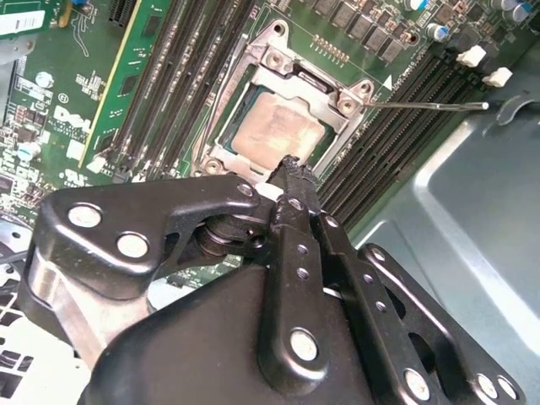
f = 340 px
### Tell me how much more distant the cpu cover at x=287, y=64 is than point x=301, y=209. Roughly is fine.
50mm.

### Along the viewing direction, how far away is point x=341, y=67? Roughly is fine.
176mm.

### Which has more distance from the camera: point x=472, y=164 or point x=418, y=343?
Point x=472, y=164.

